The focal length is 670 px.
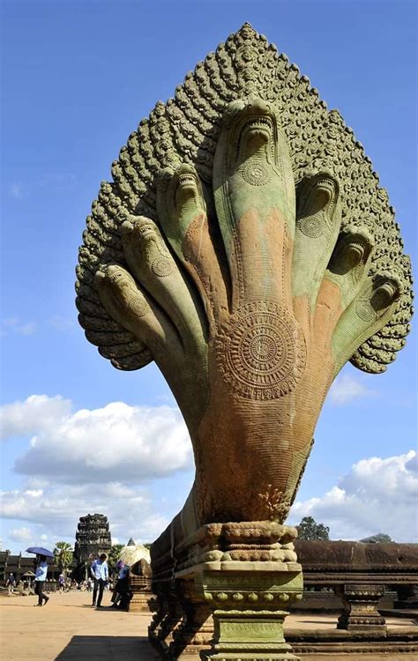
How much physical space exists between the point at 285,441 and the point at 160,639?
3.62 metres

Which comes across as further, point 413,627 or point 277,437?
point 413,627

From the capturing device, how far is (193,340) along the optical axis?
12.1 feet

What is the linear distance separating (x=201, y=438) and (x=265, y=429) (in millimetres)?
389

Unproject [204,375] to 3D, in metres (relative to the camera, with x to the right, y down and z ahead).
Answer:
(-0.03, 0.24, 3.60)

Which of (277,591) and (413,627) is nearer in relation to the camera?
(277,591)

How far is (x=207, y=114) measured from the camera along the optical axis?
14.1 ft

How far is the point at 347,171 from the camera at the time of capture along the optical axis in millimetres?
4484

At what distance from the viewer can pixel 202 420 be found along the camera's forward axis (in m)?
3.57

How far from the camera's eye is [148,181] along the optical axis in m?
4.28

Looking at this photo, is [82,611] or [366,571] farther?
[82,611]

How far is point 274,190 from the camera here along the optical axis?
12.6 feet

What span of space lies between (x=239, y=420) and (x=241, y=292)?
2.29 ft

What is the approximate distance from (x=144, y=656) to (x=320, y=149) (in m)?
4.43

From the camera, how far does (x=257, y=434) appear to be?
3379 mm

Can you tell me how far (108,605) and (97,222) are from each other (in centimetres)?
1547

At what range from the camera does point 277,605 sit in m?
3.37

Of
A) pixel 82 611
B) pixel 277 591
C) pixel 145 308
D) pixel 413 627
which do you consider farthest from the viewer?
pixel 82 611

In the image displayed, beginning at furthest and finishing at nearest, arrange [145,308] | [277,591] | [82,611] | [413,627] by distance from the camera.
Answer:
1. [82,611]
2. [413,627]
3. [145,308]
4. [277,591]

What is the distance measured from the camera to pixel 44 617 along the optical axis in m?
11.0

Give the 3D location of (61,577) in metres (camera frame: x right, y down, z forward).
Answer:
(-7.72, 12.93, 34.94)

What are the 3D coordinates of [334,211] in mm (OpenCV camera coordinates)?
(764, -726, 4062)

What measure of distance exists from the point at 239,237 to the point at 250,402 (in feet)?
3.07
